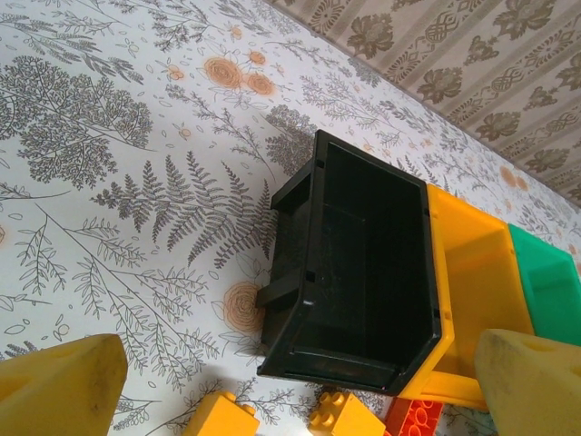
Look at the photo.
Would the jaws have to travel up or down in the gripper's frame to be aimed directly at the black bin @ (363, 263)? It's down in the gripper's frame.
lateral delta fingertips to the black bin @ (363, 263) Probably 6.7 cm to the right.
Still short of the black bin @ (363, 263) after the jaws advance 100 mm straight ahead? yes
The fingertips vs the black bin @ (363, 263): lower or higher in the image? The fingertips are lower in the image.
